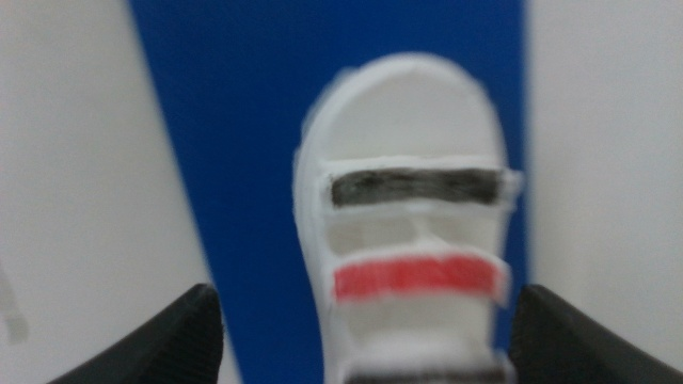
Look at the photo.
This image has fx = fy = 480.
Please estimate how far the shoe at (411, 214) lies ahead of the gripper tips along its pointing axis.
approx. 3.8 cm
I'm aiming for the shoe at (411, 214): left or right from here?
right
